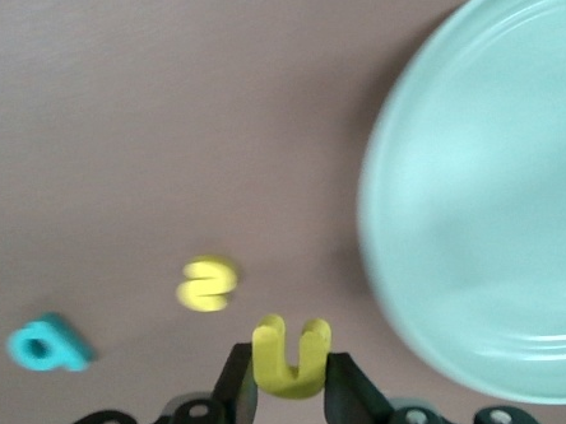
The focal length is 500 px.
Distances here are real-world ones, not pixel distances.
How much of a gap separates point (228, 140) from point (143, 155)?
1.48 inches

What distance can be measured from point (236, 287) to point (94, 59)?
11.6 centimetres

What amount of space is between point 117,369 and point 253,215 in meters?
0.108

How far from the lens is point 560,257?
0.217m

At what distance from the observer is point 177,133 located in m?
0.213

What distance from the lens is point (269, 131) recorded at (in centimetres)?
21.1

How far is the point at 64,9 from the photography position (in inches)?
7.82

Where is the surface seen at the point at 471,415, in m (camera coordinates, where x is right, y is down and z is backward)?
(0.100, 0.109, -0.257)

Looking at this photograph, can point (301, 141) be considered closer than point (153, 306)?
Yes

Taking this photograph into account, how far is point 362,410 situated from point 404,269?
10.1 cm

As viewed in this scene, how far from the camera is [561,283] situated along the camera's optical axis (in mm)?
220

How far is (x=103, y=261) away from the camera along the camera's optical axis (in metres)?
0.235

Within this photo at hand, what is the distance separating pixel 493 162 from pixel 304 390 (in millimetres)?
124

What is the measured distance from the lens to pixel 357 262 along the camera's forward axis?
9.04 inches

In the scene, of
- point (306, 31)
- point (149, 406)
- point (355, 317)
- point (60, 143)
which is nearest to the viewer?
point (306, 31)

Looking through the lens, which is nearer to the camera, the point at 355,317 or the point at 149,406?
the point at 355,317

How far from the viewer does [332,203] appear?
0.723ft

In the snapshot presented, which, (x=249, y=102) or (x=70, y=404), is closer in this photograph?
(x=249, y=102)

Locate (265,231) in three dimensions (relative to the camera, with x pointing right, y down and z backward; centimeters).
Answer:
(-0.7, 0.9, -22.6)

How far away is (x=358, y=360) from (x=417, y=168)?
10.5cm

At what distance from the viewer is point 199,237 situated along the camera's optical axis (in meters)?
0.229

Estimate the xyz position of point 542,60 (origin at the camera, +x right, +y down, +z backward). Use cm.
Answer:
(10.5, -6.2, -18.8)

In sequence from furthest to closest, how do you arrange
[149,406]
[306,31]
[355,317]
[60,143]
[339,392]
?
[149,406], [355,317], [60,143], [306,31], [339,392]
